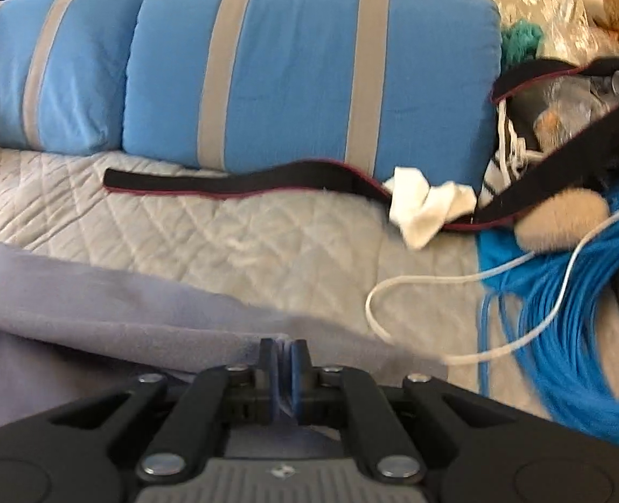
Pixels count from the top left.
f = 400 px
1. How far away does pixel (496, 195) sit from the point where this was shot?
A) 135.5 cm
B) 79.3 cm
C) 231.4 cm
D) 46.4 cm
D
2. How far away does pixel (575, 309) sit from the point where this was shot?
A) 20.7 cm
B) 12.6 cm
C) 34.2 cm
C
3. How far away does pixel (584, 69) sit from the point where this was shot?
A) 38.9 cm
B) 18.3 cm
A
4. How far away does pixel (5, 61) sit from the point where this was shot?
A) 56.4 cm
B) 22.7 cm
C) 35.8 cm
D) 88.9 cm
A
